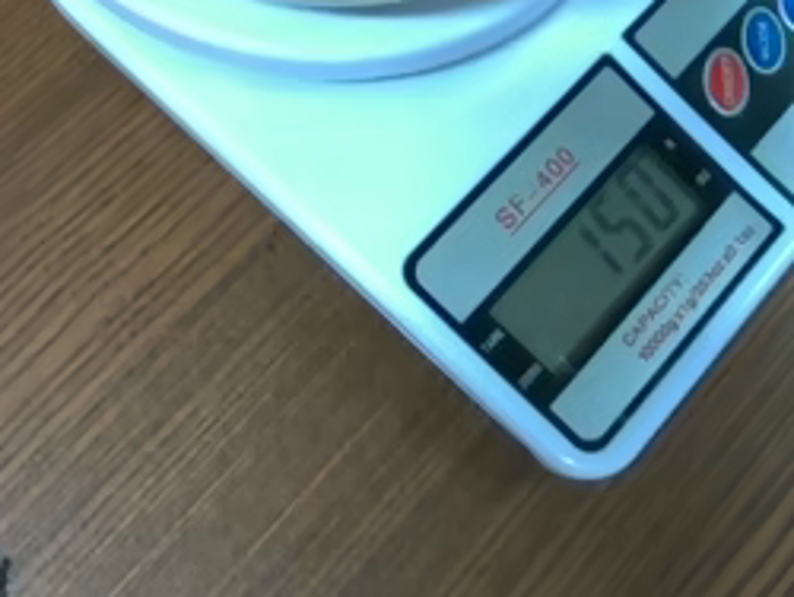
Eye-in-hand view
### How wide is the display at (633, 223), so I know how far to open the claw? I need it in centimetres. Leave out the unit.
2.2

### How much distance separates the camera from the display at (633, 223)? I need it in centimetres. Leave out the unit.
22.3

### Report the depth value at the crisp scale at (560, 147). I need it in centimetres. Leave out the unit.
22.2

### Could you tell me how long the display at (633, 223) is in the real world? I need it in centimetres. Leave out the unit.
5.1

